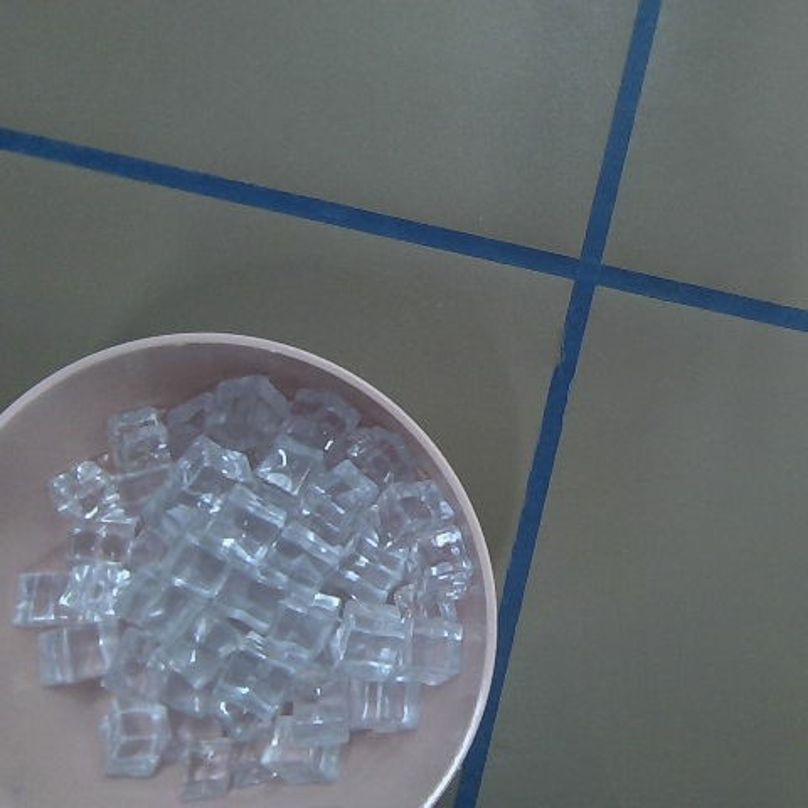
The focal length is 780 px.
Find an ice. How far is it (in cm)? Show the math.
Position in the image: (76, 652)
Edge pixels: (40, 658), (113, 650)
Size in pixels = sqrt((113 - 40)^2 + (658 - 650)^2) = 73 px
Actual size ≈ 2.8 cm
Depth = focal length * actual size / size in pixels = 780 * 2.8 / 73 = 29.9 cm
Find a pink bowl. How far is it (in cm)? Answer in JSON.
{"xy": [34, 733], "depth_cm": 30.1}
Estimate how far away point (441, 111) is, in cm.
36.3
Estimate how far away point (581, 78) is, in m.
0.363
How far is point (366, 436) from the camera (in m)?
0.319
